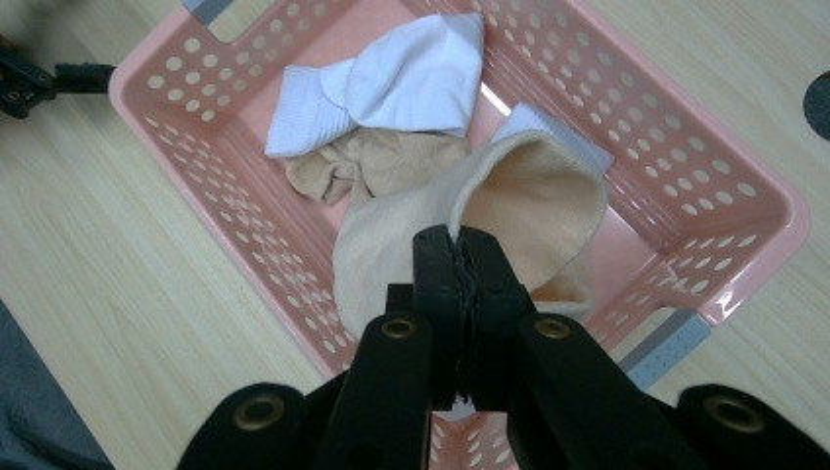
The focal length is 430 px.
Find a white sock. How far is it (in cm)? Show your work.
Location: (412, 79)
Edges: (278, 97), (480, 70)
Size in pixels = sqrt((480 - 278)^2 + (97 - 70)^2) = 204 px
Physical size ≈ 13.7 cm
Depth = focal length * physical size / size in pixels = 430 * 13.7 / 204 = 28.9 cm
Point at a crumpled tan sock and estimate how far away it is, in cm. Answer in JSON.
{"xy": [378, 163], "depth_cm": 27.0}
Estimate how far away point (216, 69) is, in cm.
26.7
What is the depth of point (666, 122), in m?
0.206
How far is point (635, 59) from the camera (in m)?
0.194
